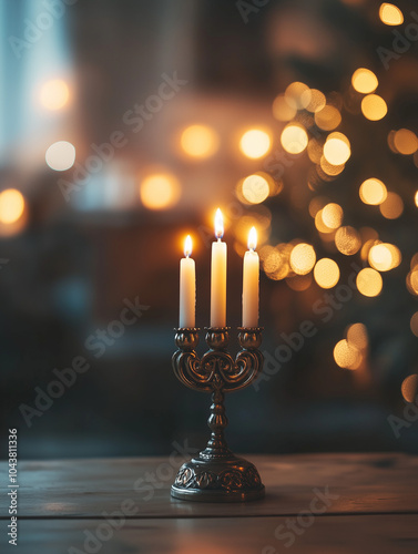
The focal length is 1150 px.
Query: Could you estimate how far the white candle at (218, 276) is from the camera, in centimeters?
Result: 104.1 cm.
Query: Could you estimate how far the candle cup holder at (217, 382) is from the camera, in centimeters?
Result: 105.5 cm.
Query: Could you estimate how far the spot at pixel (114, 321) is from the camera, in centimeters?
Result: 143.9 cm.
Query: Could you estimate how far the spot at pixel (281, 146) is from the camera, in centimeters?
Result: 148.7 cm.
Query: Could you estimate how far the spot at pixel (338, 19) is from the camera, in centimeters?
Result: 150.6 cm.
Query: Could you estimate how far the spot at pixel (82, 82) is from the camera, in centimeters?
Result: 144.8 cm.
